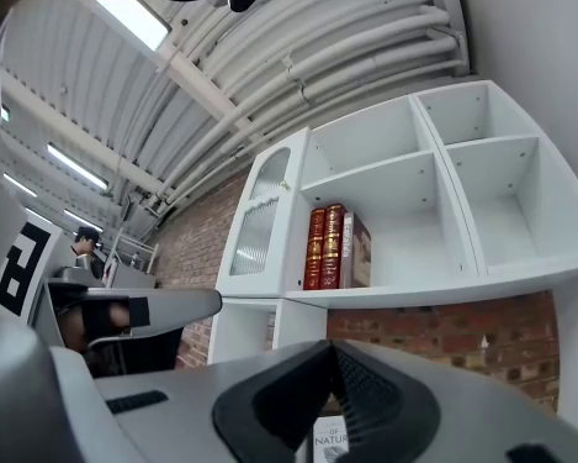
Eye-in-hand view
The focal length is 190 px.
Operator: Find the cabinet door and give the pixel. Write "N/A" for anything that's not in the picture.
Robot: 256,226
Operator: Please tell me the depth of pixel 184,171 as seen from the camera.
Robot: Approx. 2.017 metres
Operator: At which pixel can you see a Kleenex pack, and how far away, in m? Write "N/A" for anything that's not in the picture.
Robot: N/A
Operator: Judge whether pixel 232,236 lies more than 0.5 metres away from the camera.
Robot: Yes
